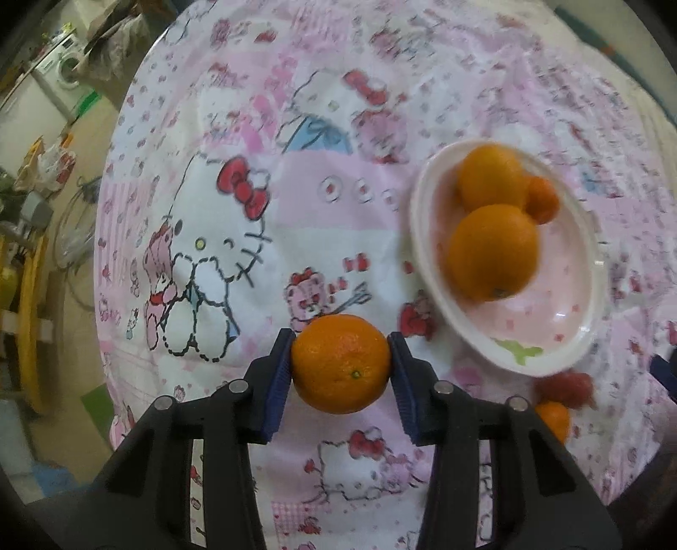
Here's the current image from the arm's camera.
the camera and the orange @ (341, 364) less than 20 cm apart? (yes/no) Yes
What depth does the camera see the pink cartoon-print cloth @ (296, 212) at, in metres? 0.164 m
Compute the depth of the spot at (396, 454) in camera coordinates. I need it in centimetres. 13.2 cm
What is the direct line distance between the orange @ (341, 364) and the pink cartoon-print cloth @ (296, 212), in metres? 0.105 m
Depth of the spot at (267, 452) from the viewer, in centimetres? 12.0 cm
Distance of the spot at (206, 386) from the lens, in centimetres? 12.6 cm
